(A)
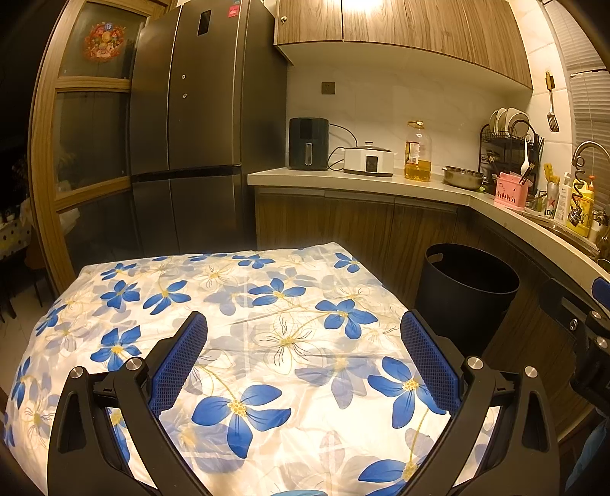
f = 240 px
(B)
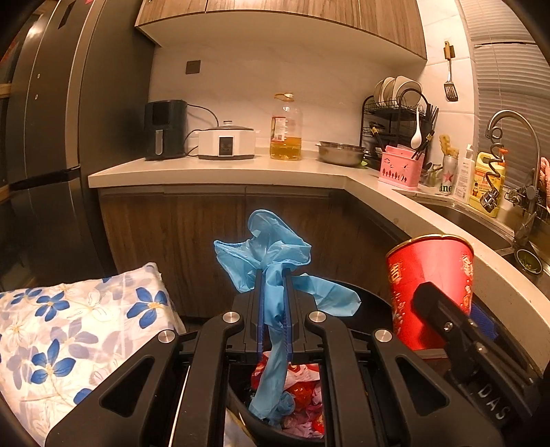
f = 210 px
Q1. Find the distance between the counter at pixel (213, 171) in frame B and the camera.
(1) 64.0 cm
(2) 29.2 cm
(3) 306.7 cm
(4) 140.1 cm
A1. 1

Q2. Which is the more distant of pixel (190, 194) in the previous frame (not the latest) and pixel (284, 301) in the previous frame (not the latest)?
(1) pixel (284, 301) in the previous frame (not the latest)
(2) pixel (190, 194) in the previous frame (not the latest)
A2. 2

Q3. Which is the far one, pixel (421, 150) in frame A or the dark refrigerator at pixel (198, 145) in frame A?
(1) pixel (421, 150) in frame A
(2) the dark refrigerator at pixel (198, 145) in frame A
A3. 1

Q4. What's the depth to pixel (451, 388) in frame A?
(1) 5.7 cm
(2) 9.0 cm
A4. 1

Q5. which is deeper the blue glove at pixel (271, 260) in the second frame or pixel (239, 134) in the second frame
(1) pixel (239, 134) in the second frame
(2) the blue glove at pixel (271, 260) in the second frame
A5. 1

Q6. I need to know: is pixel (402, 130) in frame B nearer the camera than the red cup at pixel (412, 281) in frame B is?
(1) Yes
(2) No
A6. 2

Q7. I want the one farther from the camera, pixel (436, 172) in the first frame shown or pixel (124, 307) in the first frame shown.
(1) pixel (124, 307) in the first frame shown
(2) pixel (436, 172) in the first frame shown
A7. 2

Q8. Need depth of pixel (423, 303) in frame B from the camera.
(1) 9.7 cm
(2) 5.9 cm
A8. 1

